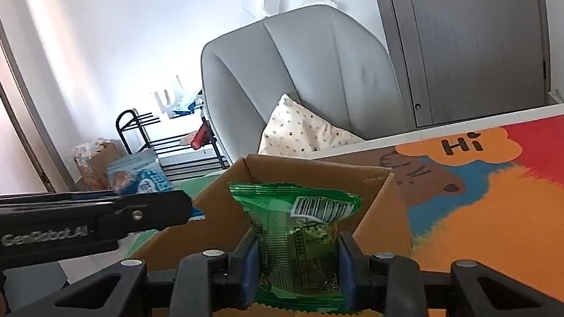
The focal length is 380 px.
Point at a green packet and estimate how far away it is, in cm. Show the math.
Position in the image: (294, 221)
Endpoints: (280, 307), (296, 185)
Apparent size = √((296 - 280)² + (307 - 185)²) = 123 px
Real size ≈ 4.5 cm
Depth = focal length · real size / apparent size = 380 · 4.5 / 123 = 13.9 cm
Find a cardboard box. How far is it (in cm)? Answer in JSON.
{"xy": [379, 225], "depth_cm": 24.9}
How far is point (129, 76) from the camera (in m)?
2.191
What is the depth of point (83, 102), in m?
2.364
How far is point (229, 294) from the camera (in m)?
0.094
